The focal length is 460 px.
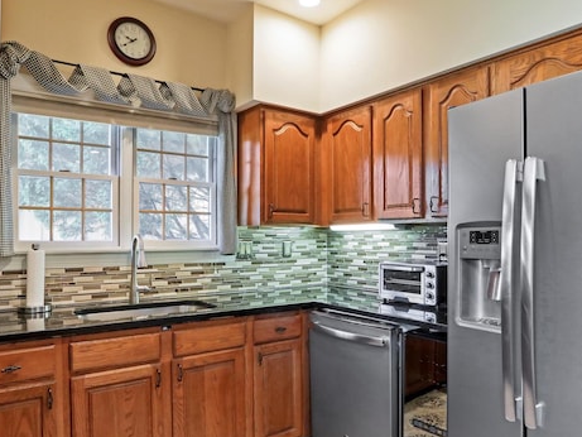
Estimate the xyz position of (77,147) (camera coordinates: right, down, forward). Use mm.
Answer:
(-1236, -410, 2681)

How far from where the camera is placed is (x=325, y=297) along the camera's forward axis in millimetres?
3048

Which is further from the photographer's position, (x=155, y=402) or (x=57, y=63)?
(x=57, y=63)

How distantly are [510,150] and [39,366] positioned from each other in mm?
1980

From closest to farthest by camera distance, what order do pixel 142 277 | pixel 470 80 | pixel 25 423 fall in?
pixel 25 423 → pixel 470 80 → pixel 142 277

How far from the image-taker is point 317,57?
10.4 ft

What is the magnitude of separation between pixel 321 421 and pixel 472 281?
4.73 ft

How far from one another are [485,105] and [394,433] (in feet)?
5.07

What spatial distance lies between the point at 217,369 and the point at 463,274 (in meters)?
1.37

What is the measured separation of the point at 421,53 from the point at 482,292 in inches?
57.1

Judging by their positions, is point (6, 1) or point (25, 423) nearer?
point (25, 423)

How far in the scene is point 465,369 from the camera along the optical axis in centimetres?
160

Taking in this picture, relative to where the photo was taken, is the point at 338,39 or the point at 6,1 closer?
the point at 6,1

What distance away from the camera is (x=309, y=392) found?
8.88ft

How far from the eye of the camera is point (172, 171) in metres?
3.01

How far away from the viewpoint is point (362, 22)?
2883 millimetres

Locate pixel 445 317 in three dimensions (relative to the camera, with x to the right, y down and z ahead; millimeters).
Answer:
(761, 492, 2256)

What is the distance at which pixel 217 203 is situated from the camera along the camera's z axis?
3.12m

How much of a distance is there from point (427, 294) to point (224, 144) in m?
1.58

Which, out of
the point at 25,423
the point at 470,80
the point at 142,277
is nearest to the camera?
the point at 25,423

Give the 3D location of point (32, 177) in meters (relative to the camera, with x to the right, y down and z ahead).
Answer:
(-1.42, -0.22, 2.53)

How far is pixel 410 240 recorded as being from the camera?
9.46ft

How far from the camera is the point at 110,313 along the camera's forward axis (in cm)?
260
